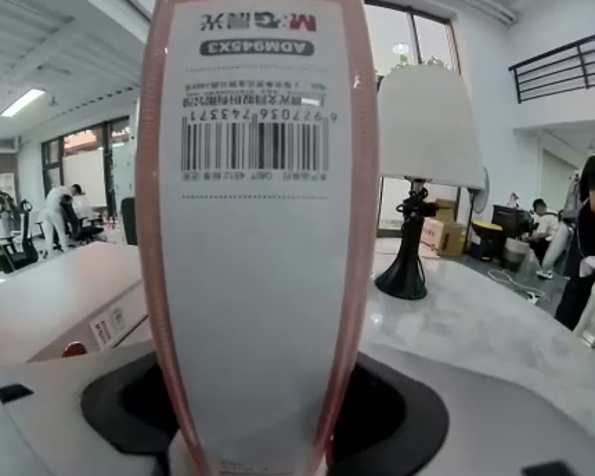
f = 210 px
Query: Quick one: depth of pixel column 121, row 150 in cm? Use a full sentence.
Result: From the viewpoint of this photo, pixel column 121, row 150 is 236cm away.
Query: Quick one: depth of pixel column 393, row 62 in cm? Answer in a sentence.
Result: The camera's distance to pixel column 393, row 62 comes out to 290cm.
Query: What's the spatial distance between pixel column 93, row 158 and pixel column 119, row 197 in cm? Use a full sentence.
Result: Measured in 3D, the distance from pixel column 93, row 158 to pixel column 119, row 197 is 168cm.
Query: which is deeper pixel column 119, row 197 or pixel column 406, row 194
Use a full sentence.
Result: Depth comparison of pixel column 119, row 197 and pixel column 406, row 194: the farther is pixel column 406, row 194.
